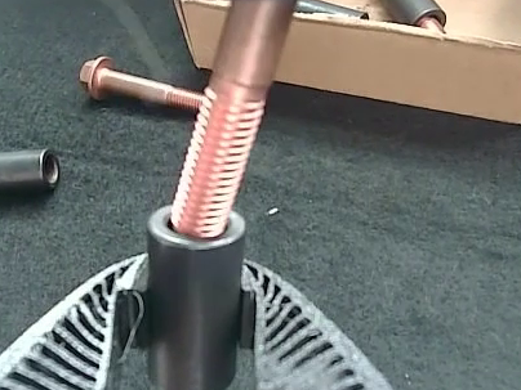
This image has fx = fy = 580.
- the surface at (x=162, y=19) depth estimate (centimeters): 32.8
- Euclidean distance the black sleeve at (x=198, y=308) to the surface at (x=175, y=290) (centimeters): 0.6
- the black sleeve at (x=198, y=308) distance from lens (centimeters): 11.3
